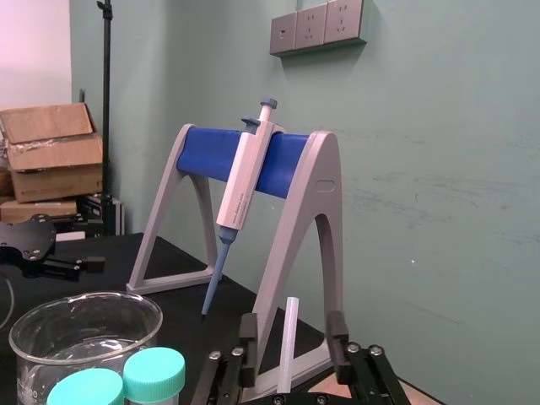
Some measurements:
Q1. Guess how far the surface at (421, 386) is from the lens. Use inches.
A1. Approximately 25.6 inches.

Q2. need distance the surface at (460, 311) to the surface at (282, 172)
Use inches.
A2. Somewhere around 18.3 inches.

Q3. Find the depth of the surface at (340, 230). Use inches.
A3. Its depth is about 14.0 inches.

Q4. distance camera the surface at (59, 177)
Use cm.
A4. The camera is 162.9 centimetres from the surface at (59, 177).

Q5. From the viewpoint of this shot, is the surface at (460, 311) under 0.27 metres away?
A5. no

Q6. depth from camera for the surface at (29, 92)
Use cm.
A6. Estimated at 216.8 centimetres.

